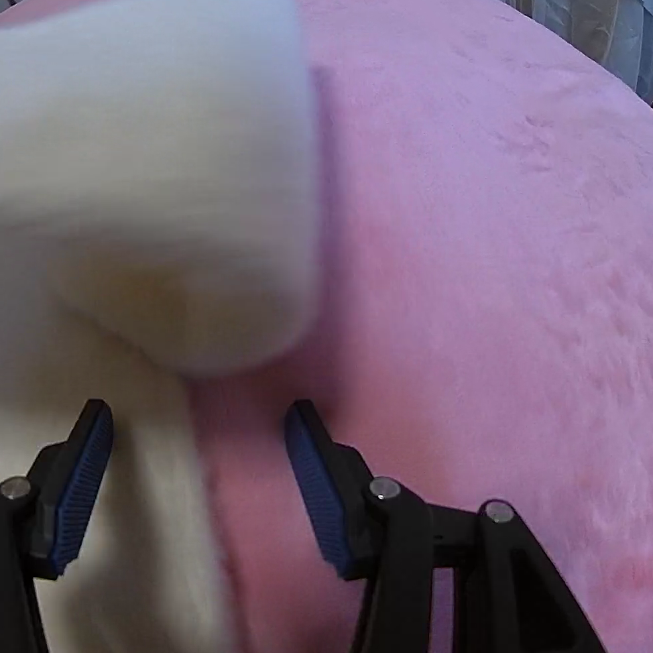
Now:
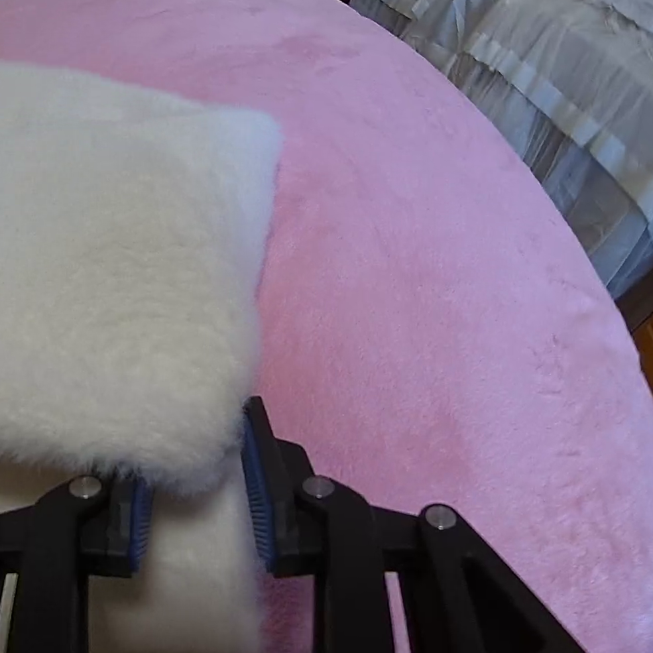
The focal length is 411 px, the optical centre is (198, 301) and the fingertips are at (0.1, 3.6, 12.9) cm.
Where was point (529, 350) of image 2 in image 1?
[493, 138]
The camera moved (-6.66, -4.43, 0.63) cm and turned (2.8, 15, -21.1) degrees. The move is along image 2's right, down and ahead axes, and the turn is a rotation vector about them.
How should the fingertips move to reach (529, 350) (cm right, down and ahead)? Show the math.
In image 1: (493, 138)
Lens distortion: too large to triangulate
Depth by eye ≈ 15.7 cm
Right of the camera ≈ 16.8 cm
Down from the camera ≈ 2.5 cm
Offset = (right, down, depth) − fingertips = (16.8, 2.5, 15.7) − (0.1, 3.6, 12.9) = (16.7, -1.1, 2.8) cm
Between the fingers? no
